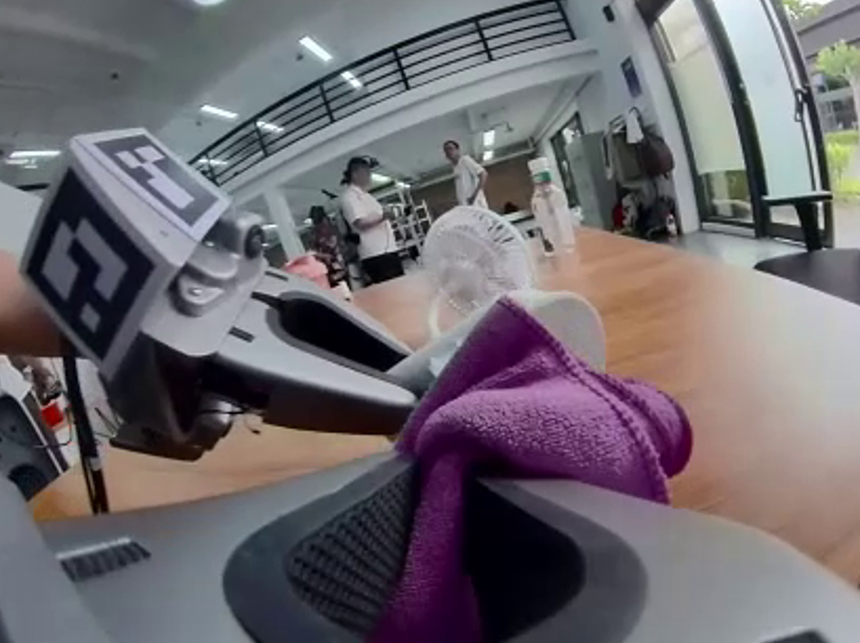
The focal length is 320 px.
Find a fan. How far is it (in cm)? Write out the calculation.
Position in the image: (476, 257)
Edge pixels: (431, 276), (521, 234)
Apparent span = sqrt((521 - 431)**2 + (276 - 234)**2) = 99 px
Actual span ~ 11.2 cm
Depth = focal length * actual span / apparent span = 320 * 11.2 / 99 = 36.2 cm
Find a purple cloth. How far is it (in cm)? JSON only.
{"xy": [512, 406], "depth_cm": 9.5}
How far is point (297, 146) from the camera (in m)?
4.105
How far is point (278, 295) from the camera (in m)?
0.162
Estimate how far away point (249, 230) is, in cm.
14.0
